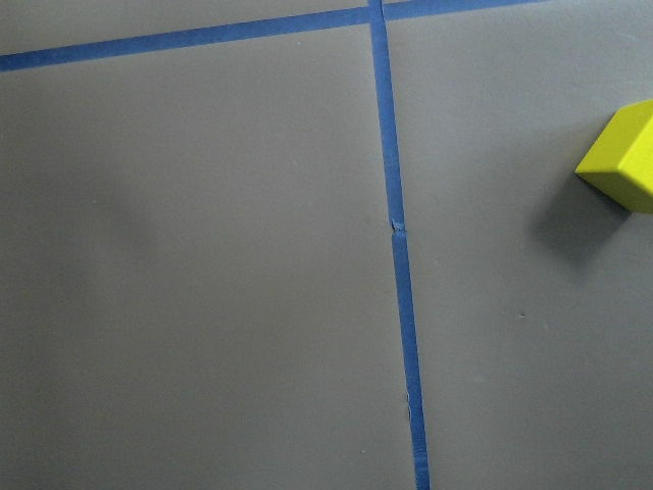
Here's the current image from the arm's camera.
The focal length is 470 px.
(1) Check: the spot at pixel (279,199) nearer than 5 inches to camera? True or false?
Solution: false
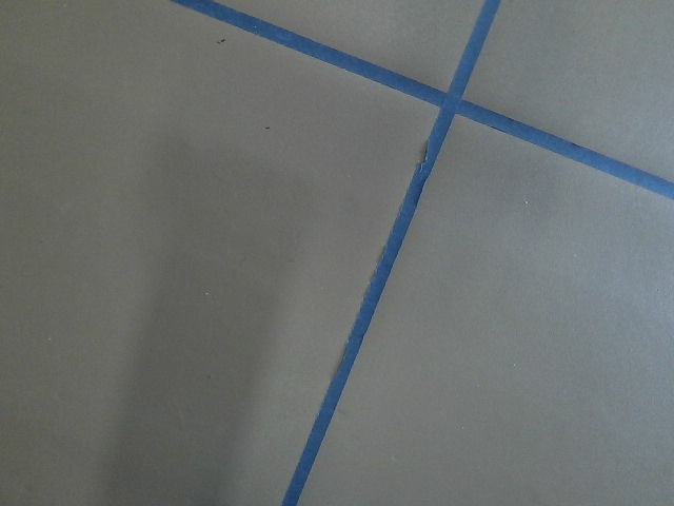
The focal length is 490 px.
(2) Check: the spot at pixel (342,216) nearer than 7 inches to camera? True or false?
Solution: false
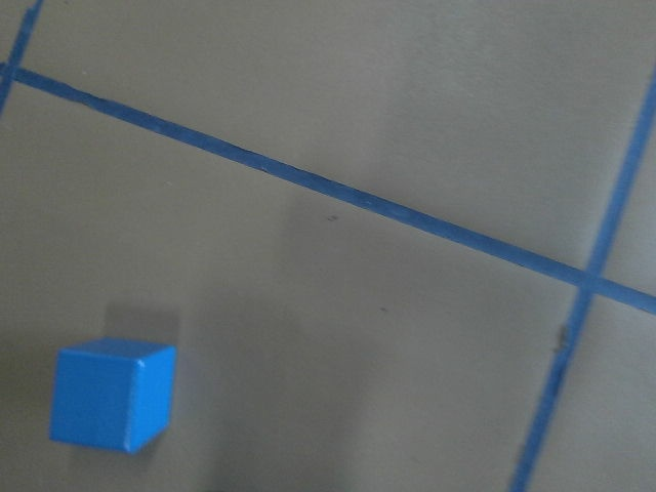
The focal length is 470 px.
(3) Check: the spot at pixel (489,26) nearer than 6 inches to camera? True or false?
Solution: false
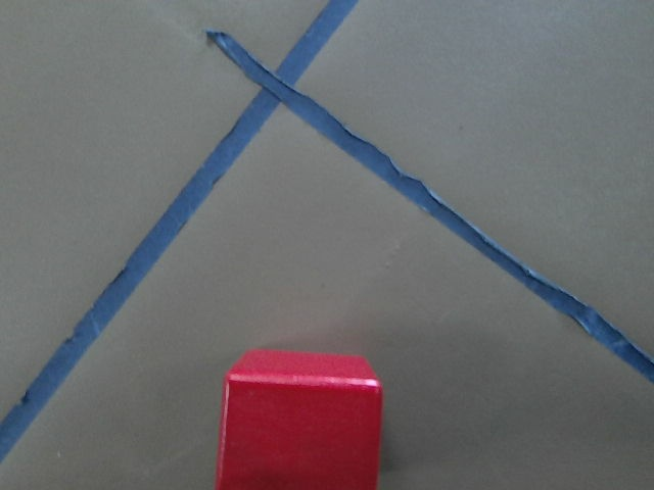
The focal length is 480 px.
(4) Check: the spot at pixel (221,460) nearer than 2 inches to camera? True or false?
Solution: false
